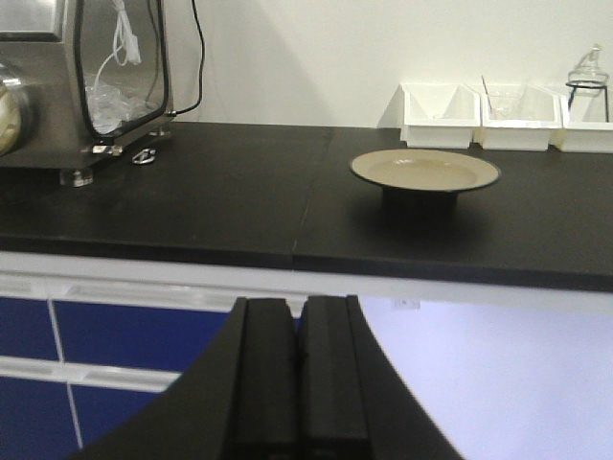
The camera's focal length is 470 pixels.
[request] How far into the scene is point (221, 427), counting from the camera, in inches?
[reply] 2.8
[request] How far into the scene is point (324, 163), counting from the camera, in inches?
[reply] 36.6
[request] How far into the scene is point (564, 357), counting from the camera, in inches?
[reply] 39.0
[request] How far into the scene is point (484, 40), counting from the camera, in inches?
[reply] 45.0
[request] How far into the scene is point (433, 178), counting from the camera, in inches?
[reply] 29.4
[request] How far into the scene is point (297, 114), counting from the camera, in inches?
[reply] 50.0
